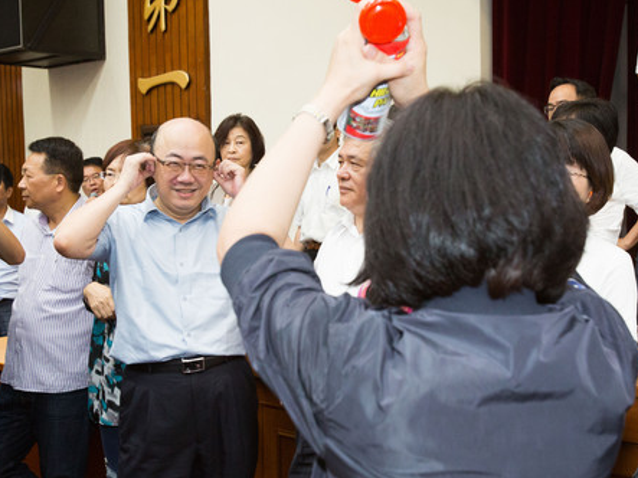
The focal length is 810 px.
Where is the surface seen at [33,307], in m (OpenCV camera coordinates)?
(-0.94, 0.22, 2.67)

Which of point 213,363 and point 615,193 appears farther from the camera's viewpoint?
point 615,193

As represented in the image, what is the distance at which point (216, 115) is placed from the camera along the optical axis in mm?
5095

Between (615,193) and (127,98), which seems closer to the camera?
(615,193)

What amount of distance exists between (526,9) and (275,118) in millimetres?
1584

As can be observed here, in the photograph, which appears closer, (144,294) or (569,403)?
(569,403)

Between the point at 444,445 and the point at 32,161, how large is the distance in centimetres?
241

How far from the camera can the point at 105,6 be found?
5.73m

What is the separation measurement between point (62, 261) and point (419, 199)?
206cm

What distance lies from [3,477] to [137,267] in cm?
104

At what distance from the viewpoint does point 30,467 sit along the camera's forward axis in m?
2.96

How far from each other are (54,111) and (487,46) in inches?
141

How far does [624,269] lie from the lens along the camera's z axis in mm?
1764

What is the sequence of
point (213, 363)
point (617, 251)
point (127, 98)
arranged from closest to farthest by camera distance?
1. point (617, 251)
2. point (213, 363)
3. point (127, 98)

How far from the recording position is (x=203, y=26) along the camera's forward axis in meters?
5.09

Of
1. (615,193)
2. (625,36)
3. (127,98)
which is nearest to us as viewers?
(615,193)

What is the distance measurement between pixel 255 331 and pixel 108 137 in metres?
5.22

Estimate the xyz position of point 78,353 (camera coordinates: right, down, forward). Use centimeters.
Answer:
(-78, 37, 264)

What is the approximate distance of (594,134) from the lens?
6.17 feet

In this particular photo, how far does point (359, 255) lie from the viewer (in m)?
1.97

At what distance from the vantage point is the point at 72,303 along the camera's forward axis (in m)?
2.69

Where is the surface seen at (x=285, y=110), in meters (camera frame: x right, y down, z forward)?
(-0.20, -0.77, 4.85)

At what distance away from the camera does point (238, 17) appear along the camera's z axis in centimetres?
499
